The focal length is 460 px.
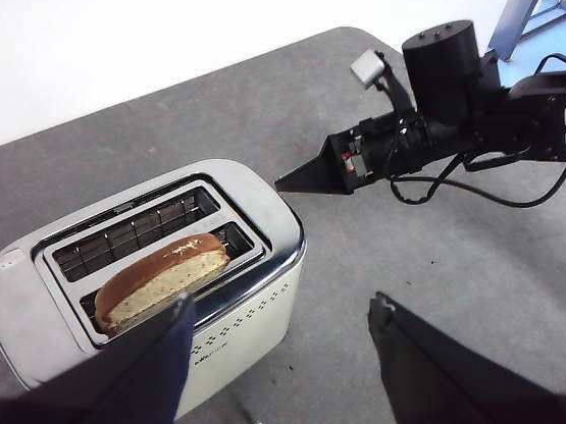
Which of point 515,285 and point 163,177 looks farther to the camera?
point 515,285

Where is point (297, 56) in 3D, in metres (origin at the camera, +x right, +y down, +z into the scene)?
(0.029, -0.318, 0.951)

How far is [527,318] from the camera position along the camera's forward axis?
588mm

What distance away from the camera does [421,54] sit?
40.9 cm

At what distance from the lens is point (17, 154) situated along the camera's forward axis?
694 millimetres

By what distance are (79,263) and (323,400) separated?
0.29 m

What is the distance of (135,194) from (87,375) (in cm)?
36.1

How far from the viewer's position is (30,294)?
1.147 feet

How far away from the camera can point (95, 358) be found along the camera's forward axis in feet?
0.30

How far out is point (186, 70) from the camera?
0.85 metres

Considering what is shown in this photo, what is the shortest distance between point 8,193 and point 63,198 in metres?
0.07

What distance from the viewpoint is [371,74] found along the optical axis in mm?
441

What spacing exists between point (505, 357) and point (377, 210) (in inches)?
10.07

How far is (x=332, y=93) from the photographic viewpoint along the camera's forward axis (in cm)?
87.7

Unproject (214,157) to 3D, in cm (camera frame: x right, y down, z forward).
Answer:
(-10.8, -8.6, 73.0)

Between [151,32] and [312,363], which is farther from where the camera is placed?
[151,32]

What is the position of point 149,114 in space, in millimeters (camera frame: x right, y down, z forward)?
(-225, -164, 784)

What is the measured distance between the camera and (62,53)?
2.231ft

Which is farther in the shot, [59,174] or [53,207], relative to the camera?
[59,174]

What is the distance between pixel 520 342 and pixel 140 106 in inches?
26.48

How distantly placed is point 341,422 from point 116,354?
1.464 feet

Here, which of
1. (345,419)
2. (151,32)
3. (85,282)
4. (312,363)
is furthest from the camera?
(151,32)

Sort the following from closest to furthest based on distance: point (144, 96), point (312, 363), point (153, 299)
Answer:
point (153, 299), point (312, 363), point (144, 96)
